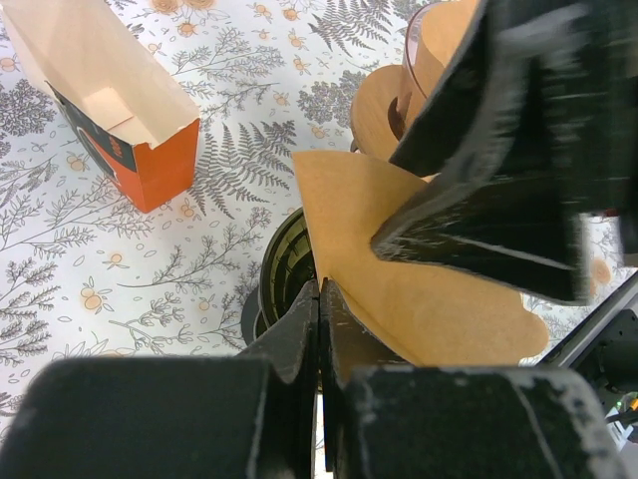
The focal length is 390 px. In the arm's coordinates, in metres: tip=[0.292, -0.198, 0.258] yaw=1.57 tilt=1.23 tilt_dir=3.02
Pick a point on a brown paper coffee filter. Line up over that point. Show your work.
Brown paper coffee filter: pixel (440, 316)
Going straight down, the gripper lands at: (237, 346)
Error right in the picture: about 0.056 m
Error up in the picture: about -0.006 m (as if seen from straight overhead; perspective puts the point's pixel above the landing spot)
Picture right, in the arm's axes = (cos(yaw), sin(yaw)) = (cos(1.57), sin(1.57)) = (0.001, 1.000)
Picture up, in the arm's axes = (-sin(yaw), cos(yaw)) = (-1.000, 0.001)
Move = error right * picture right + error up * picture up = 0.056 * (0.001, 1.000) + (-0.006) * (-1.000, 0.001) = (0.006, 0.056) m
New position = tip + move = (0.292, -0.198) + (0.006, 0.056) = (0.298, -0.142) m
Length of the move = sqrt(0.006^2 + 0.056^2) = 0.056 m
Already lined up (within 0.02 m)? 0.056 >= 0.02, so no
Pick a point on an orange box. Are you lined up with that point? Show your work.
Orange box: pixel (134, 119)
Going straight down, the gripper lands at: (237, 346)
Error right in the picture: about -0.121 m
Error up in the picture: about 0.217 m
Picture right, in the arm's axes = (cos(yaw), sin(yaw)) = (cos(1.57), sin(1.57)) = (0.001, 1.000)
Picture up, in the arm's axes = (-sin(yaw), cos(yaw)) = (-1.000, 0.001)
Move = error right * picture right + error up * picture up = -0.121 * (0.001, 1.000) + 0.217 * (-1.000, 0.001) = (-0.217, -0.121) m
New position = tip + move = (0.292, -0.198) + (-0.217, -0.121) = (0.075, -0.319) m
Length of the move = sqrt((-0.217)^2 + (-0.121)^2) = 0.248 m
Lined up (within 0.02 m)? 0.248 >= 0.02, so no
